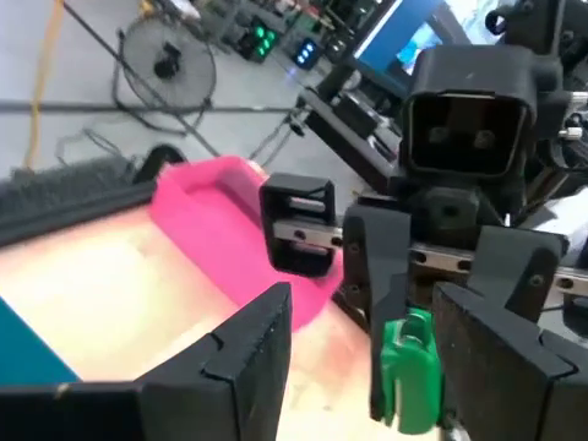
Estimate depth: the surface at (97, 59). 258.6 cm
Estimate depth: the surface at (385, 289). 15.0 cm
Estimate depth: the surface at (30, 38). 228.2 cm
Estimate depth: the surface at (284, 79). 512.3 cm
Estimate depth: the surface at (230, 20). 427.8 cm
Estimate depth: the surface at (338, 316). 61.0 cm
